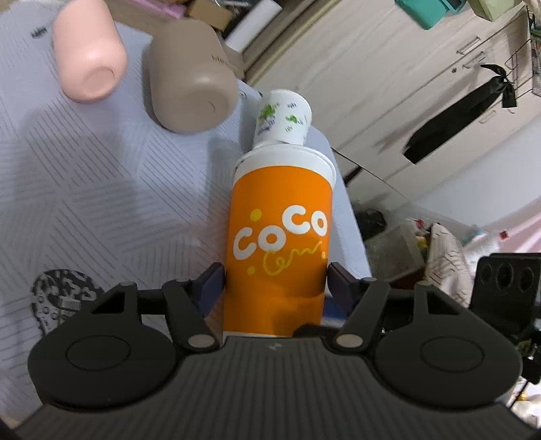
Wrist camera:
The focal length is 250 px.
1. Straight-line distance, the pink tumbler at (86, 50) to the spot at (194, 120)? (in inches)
4.4 inches
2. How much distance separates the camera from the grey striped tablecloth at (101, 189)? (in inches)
5.4 inches
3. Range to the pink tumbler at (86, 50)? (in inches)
4.4 inches
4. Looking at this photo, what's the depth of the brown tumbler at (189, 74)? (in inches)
6.2 inches
